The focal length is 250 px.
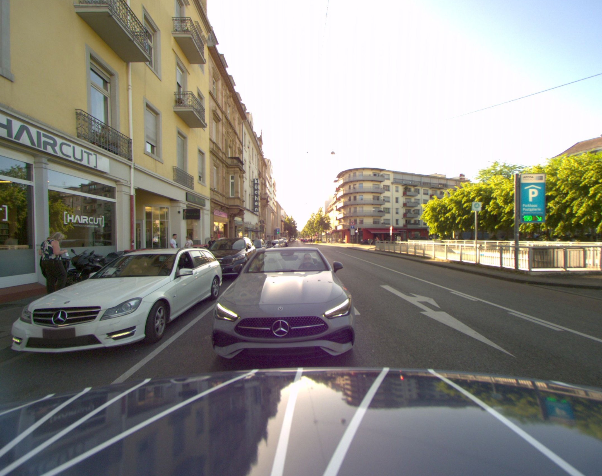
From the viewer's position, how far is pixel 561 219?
19.7 metres

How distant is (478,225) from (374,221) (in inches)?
1365

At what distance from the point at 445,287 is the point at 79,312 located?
30.4 ft

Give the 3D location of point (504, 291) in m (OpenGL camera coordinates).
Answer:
(6.34, -1.68, -7.91)

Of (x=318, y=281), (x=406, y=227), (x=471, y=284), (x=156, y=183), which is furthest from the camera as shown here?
(x=406, y=227)

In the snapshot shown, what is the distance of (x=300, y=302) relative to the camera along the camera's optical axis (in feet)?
10.5

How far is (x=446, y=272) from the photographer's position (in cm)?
1225

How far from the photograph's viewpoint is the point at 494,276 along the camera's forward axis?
1039 cm

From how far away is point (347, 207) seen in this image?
2518 inches

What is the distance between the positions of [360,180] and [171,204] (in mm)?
53040

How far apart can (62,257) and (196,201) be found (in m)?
10.5

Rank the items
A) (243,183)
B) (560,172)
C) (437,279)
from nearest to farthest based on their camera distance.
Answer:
(437,279) < (560,172) < (243,183)

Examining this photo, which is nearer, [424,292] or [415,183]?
[424,292]

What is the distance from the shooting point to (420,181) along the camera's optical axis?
225 ft

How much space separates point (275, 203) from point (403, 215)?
34.2 metres

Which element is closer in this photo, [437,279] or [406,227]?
[437,279]

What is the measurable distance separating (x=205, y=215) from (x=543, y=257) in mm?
18296

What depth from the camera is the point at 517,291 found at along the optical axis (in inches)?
311

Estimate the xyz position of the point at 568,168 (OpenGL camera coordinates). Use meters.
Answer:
(19.77, 5.11, -18.87)

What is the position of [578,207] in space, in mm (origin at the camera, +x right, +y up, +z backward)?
(19417, 2144, -17794)

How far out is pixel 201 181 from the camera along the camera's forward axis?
1806 cm

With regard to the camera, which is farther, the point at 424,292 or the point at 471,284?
the point at 471,284

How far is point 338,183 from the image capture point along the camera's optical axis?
68021 millimetres
